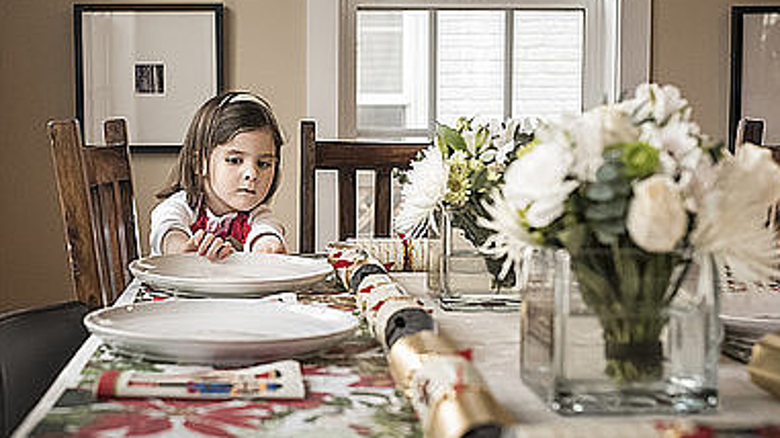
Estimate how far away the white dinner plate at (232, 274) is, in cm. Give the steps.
Opposite edges: (132, 274), (331, 274)
True size: about 30.3 cm
Apparent size = 331 - 132 = 199 px
Focal length: about 1260 px
Distance = focal length * true size / apparent size = 1260 * 30.3 / 199 = 191.8 cm
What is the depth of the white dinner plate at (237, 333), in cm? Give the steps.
Opposite edges: (87, 328), (357, 328)
True size: about 30.2 cm
Apparent size = 357 - 87 = 270 px
Distance = focal length * true size / apparent size = 1260 * 30.2 / 270 = 140.9 cm
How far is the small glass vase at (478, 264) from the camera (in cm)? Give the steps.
Opposite edges: (468, 213), (468, 309)
True size: about 12.6 cm
Apparent size = 309 - 213 = 96 px
Distance = focal length * true size / apparent size = 1260 * 12.6 / 96 = 165.4 cm
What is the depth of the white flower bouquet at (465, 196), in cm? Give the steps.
Opposite edges: (520, 120), (496, 287)
True size: about 21.9 cm
Apparent size = sqrt((520 - 496)^2 + (287 - 120)^2) = 169 px
Distance = focal length * true size / apparent size = 1260 * 21.9 / 169 = 163.3 cm
